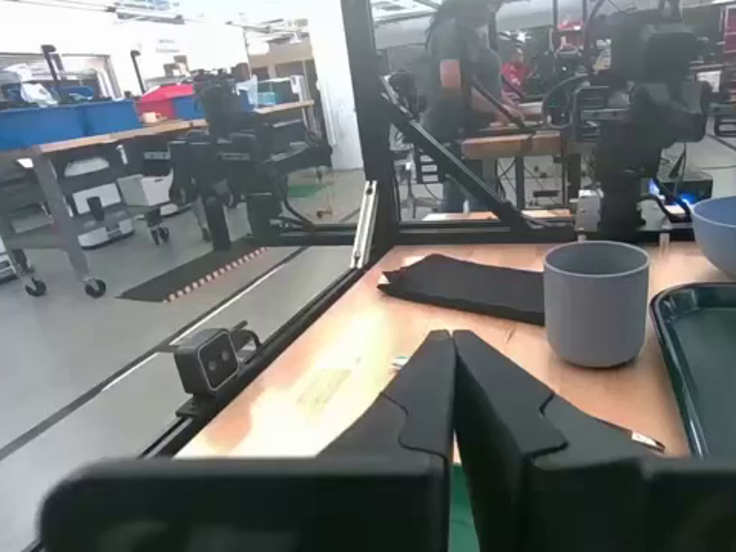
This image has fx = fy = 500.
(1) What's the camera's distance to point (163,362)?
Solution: 2198 mm
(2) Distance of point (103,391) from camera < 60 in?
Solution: No
